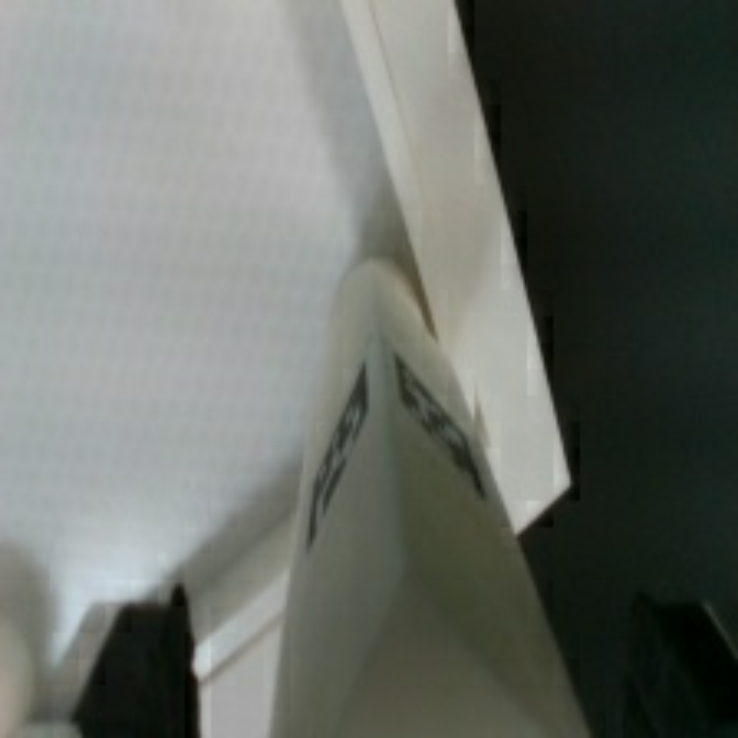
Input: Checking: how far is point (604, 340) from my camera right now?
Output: Approximately 18.8 cm.
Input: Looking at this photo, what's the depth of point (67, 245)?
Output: Approximately 17.4 cm.
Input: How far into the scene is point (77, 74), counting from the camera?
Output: Approximately 16.5 cm.
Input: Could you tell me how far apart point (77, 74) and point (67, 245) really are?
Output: Approximately 3.2 cm.
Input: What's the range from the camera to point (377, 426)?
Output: Approximately 8.3 cm.
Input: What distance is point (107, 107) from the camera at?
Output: Approximately 16.7 cm.
